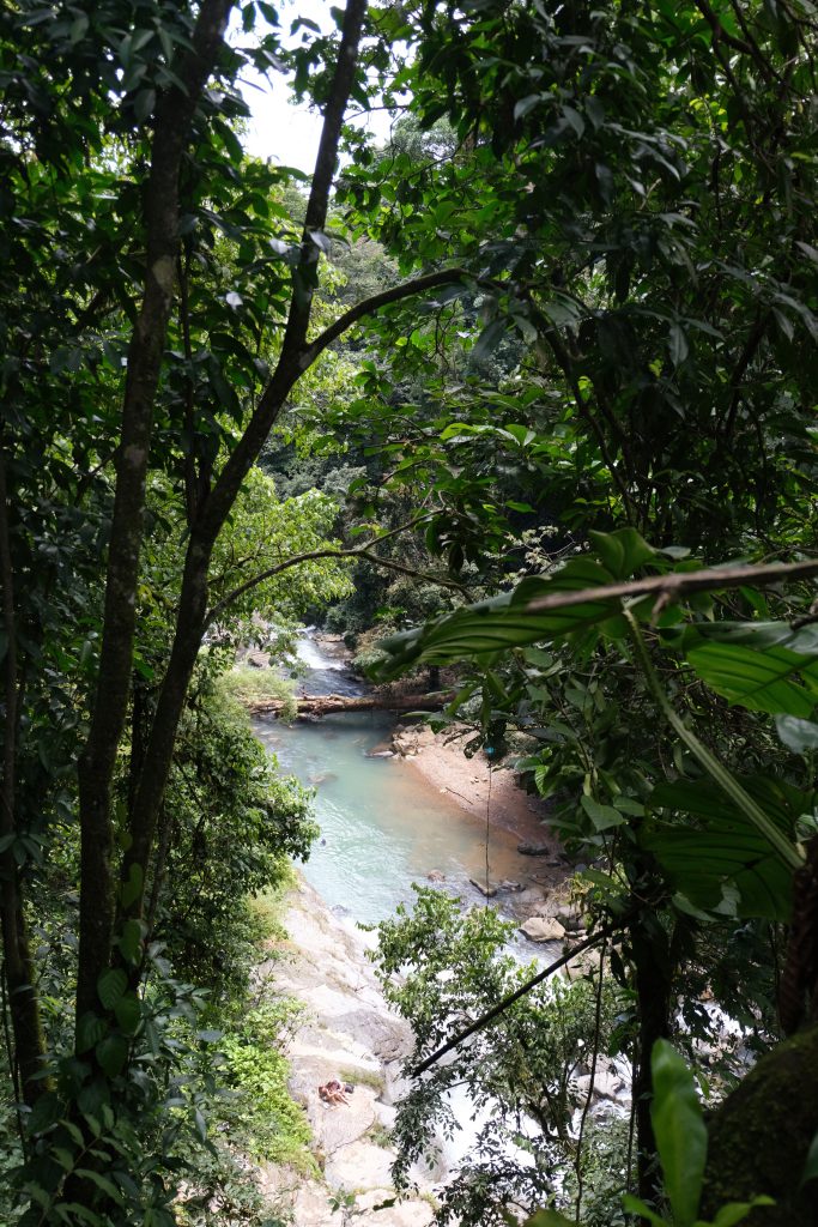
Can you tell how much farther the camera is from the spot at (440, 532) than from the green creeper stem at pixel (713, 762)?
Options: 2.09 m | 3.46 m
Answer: 2.09 m
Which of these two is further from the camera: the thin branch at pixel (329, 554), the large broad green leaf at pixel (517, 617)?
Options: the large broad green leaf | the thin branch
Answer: the thin branch
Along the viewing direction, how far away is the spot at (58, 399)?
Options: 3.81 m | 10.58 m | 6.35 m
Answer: 3.81 m
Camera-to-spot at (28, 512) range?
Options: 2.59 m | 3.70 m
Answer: 3.70 m
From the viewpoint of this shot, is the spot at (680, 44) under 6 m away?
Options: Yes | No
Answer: Yes
